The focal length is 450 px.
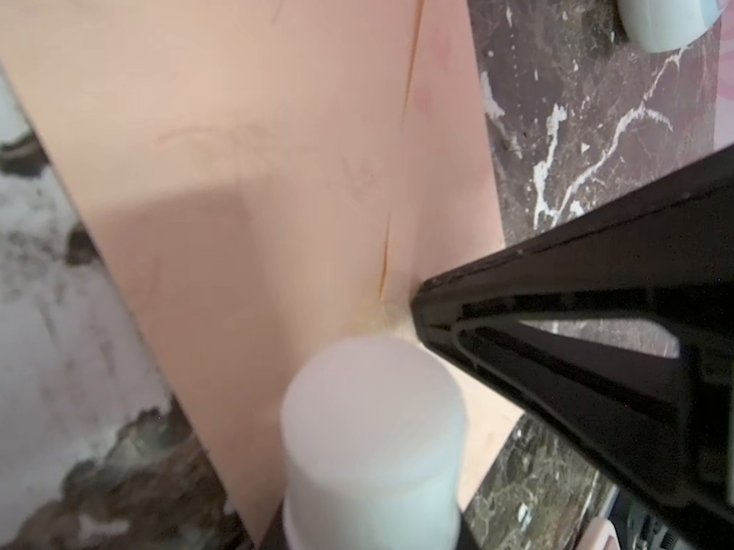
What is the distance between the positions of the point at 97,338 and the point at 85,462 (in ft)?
0.058

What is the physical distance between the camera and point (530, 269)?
90 millimetres

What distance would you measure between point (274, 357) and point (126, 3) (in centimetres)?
6.2

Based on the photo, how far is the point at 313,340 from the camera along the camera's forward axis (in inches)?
3.83

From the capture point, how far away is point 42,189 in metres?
0.061

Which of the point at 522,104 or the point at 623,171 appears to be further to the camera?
the point at 623,171

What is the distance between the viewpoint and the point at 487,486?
0.169 m

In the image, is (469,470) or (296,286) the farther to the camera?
(469,470)

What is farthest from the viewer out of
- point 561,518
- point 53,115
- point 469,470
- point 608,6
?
point 561,518

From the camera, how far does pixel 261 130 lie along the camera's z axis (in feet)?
0.271

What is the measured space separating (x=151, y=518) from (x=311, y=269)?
0.050 metres

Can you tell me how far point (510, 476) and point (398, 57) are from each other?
15.3 centimetres

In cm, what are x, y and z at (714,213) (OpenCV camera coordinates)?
(5.2, -0.9, 6.7)

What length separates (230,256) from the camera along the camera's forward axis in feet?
0.267

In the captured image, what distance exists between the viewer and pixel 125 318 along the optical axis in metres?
0.071

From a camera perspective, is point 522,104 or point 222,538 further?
point 522,104

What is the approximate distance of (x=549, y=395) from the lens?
0.336 feet

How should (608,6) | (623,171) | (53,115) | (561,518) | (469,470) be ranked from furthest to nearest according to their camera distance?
(623,171), (561,518), (608,6), (469,470), (53,115)

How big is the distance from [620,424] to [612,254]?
40 mm

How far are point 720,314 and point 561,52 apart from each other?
0.477 ft

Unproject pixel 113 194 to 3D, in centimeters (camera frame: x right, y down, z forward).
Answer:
(-3.8, -1.1, 6.7)

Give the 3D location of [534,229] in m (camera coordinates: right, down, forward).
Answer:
(0.065, -0.017, 0.175)

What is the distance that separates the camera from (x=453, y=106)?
0.124m
